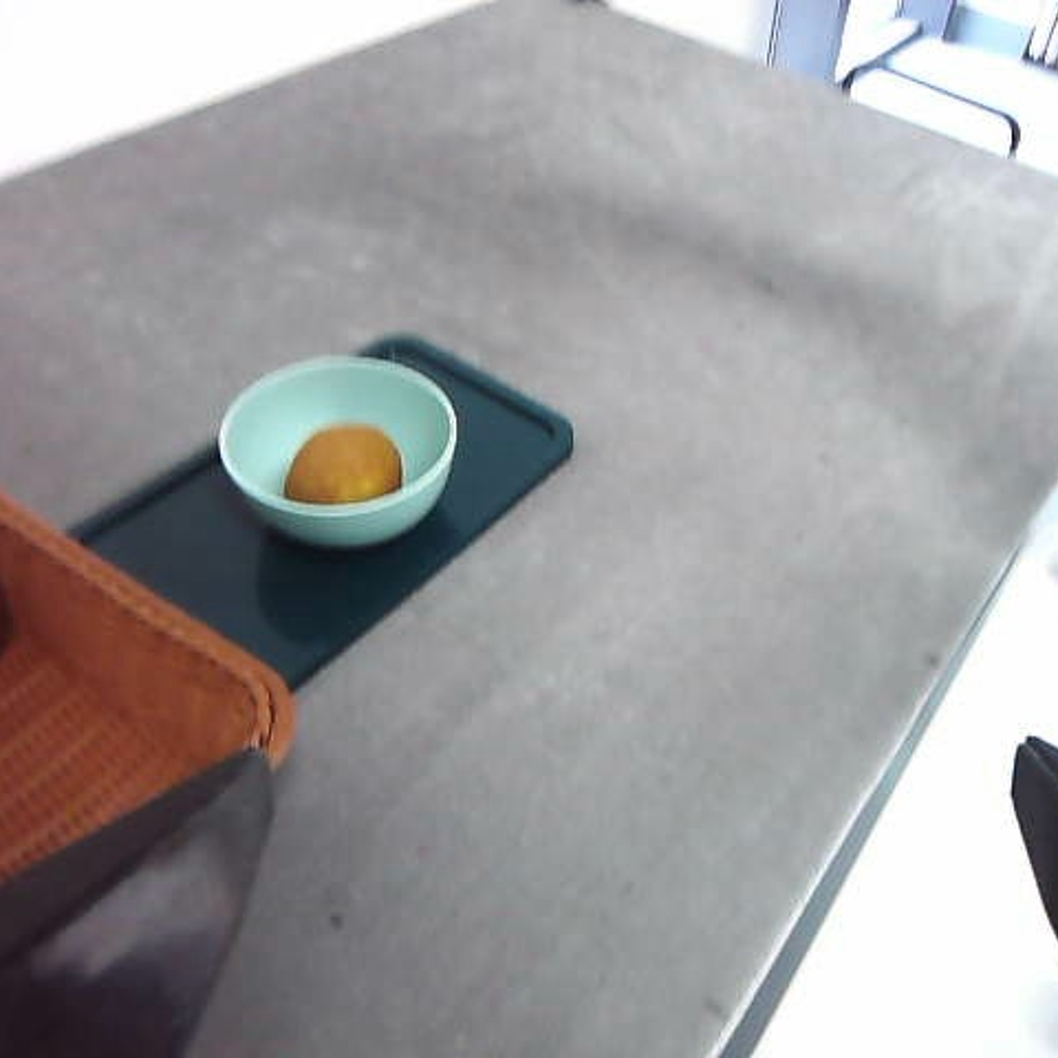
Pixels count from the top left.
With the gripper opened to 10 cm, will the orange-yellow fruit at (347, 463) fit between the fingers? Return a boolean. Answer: True
